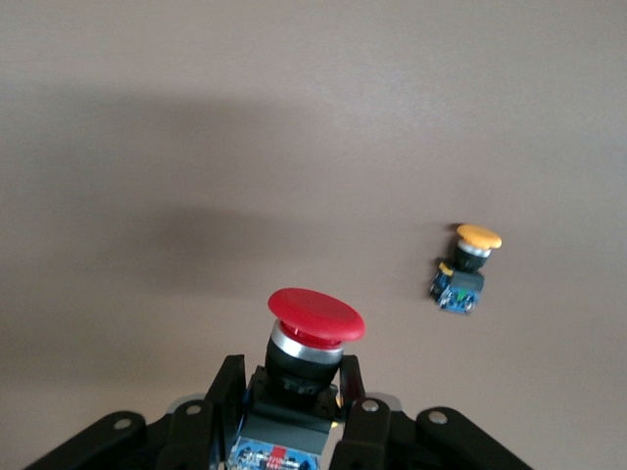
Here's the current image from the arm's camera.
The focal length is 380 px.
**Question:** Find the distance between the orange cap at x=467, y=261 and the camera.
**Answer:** 32.9 cm

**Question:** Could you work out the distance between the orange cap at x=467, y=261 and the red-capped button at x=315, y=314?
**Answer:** 22.6 cm

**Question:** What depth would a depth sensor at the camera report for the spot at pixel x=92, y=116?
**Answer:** 29.2 cm

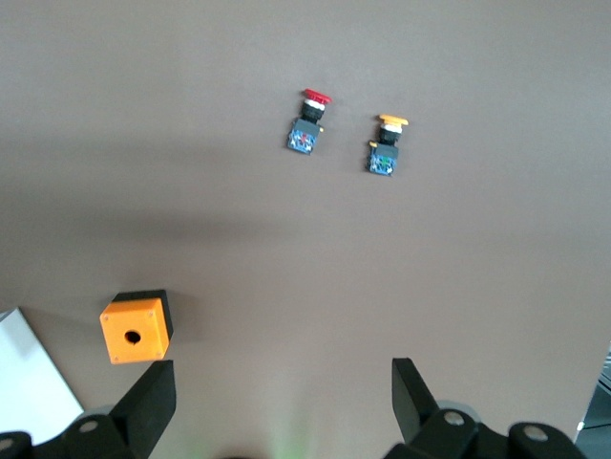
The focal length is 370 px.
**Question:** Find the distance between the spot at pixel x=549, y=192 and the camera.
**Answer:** 56.4 cm

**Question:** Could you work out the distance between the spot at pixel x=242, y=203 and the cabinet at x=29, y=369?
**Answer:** 37.6 cm

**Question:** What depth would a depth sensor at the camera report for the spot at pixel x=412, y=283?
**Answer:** 58.9 cm

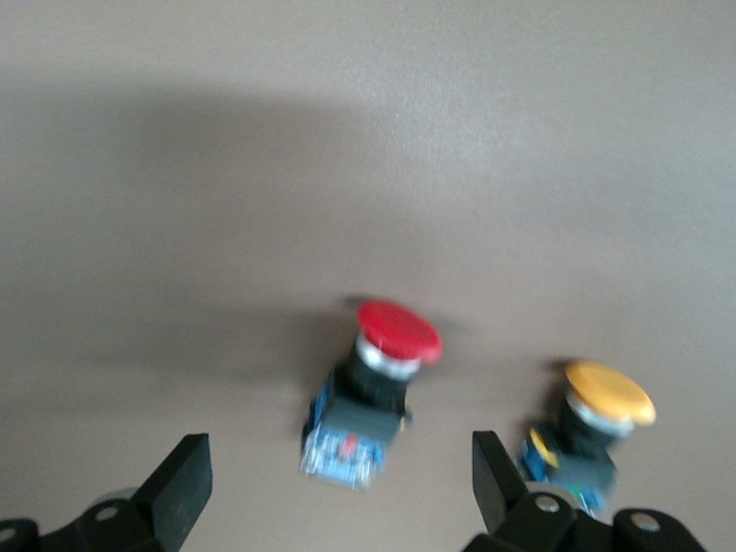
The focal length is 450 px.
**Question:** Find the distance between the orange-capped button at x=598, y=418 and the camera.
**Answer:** 19.7 cm

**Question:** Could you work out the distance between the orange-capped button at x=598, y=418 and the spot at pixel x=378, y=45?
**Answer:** 18.1 cm

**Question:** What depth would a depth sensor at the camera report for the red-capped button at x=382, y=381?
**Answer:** 18.0 cm

